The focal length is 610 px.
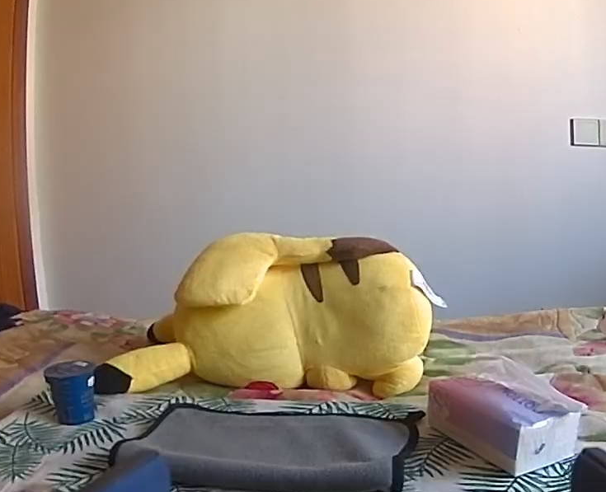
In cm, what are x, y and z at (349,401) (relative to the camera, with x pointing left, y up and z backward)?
(-6.0, -20.5, -78.7)

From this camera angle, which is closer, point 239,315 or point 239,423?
point 239,423

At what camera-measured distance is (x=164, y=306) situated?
1.996 metres

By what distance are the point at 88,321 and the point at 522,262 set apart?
1.223 meters

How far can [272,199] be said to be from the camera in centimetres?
186.9

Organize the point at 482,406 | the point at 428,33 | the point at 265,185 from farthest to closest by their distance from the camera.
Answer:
the point at 265,185 > the point at 428,33 > the point at 482,406

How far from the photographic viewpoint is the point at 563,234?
169.1 cm

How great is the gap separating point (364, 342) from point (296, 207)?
3.542 ft

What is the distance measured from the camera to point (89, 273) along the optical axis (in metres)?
2.041

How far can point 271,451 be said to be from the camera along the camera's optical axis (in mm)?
573

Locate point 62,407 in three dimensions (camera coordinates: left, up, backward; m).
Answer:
(0.291, -0.184, -0.671)

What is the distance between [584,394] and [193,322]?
1.787ft

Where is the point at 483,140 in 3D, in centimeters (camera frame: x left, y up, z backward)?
(-51.9, 31.5, -171.2)

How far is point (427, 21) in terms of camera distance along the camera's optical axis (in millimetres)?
1705

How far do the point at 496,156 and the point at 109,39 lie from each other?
4.316 ft

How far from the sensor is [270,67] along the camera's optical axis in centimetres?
182.0

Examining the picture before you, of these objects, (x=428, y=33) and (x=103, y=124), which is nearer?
(x=428, y=33)

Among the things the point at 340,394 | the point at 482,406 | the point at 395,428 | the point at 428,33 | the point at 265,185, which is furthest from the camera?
the point at 265,185

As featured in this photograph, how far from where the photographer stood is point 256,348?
32.36 inches

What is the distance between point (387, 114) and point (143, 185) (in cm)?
81.4

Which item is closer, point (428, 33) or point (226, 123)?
point (428, 33)

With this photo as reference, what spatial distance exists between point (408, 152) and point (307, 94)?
0.350 metres

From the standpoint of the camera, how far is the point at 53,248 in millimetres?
2062
